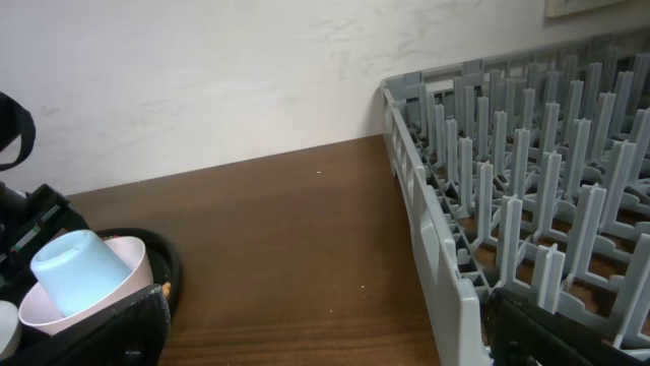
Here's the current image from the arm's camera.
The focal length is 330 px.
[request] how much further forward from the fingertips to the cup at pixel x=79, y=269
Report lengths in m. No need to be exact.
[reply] 0.18
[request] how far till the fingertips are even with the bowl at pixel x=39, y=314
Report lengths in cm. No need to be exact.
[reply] 16
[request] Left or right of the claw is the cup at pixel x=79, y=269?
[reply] left
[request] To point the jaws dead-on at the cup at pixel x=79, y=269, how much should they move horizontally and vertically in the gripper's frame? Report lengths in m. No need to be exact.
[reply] 0.23 left, 0.14 down
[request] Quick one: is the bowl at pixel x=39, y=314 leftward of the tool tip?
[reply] Yes.
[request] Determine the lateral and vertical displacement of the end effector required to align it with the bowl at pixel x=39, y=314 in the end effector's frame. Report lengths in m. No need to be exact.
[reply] 0.28 left, 0.18 down
